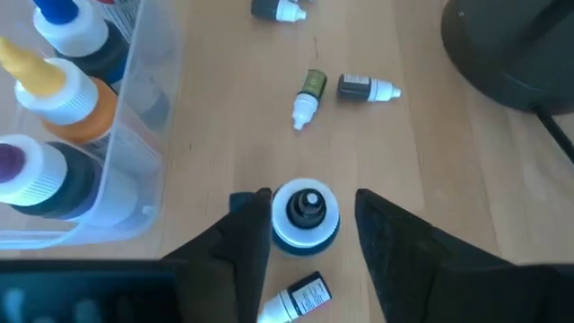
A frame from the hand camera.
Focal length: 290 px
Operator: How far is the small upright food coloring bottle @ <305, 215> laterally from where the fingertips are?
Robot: Left by 3 mm
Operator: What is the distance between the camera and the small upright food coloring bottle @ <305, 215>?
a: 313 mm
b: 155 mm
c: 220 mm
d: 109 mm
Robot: d
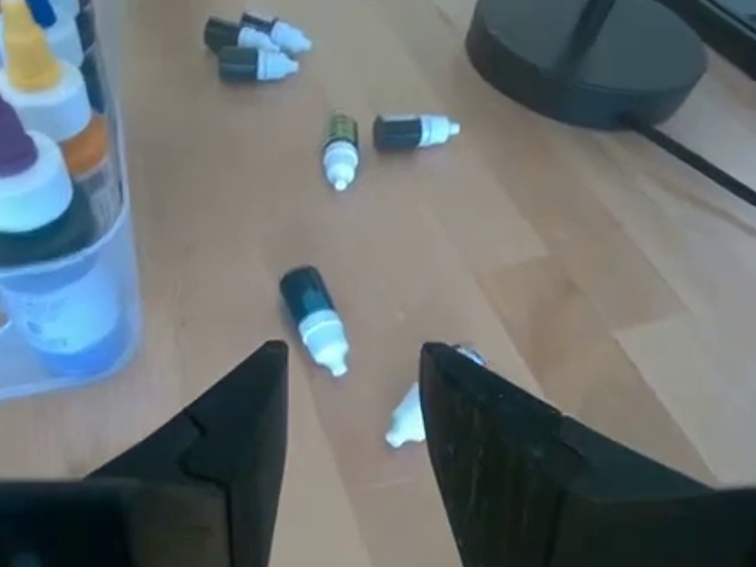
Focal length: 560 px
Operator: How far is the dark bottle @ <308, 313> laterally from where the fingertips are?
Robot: Left by 9 mm
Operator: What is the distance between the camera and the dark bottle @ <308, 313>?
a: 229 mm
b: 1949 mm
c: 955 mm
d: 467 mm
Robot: a
